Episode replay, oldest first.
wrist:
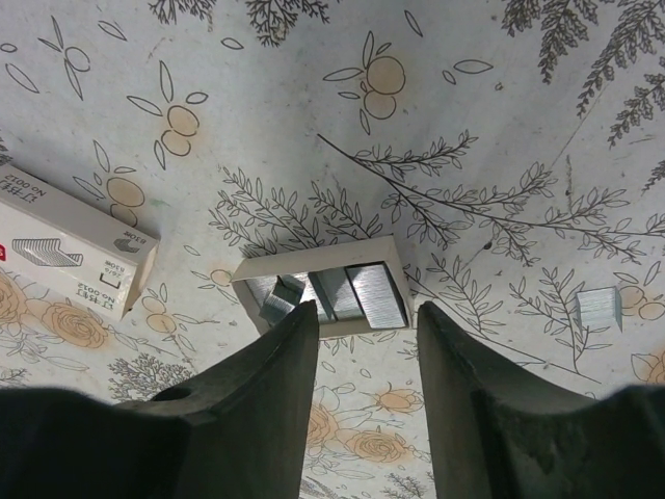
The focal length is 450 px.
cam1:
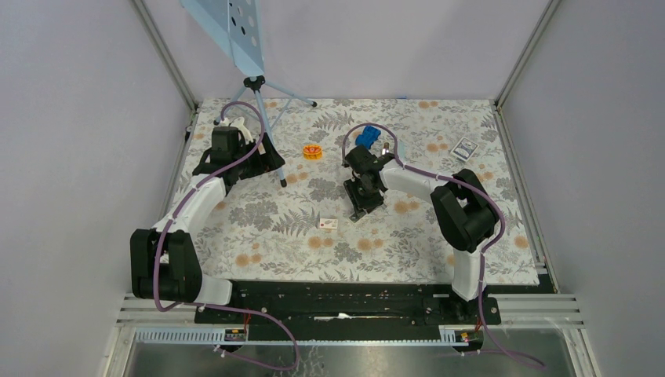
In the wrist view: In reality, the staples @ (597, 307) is 15 mm wide.
